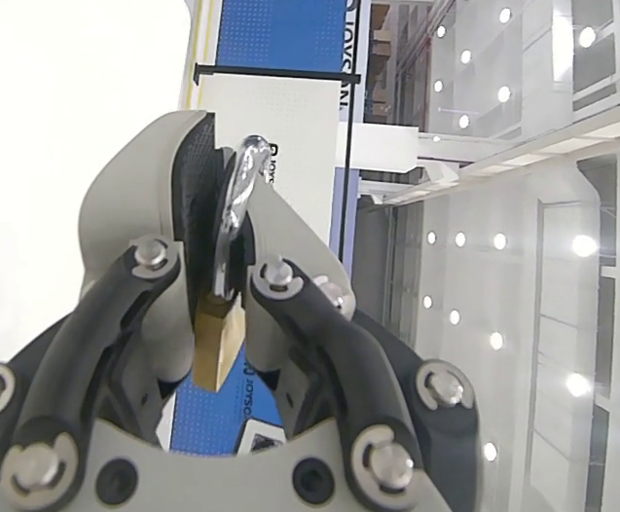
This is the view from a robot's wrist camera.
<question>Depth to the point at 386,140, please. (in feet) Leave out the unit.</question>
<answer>21.9</answer>
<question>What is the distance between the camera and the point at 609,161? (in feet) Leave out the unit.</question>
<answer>19.2</answer>
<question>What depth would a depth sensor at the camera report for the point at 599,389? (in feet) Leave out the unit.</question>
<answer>20.2</answer>
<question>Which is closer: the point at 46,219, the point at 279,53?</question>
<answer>point at 46,219</answer>
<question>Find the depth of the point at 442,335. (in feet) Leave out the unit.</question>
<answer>26.7</answer>
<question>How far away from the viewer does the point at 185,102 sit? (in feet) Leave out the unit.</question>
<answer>9.8</answer>
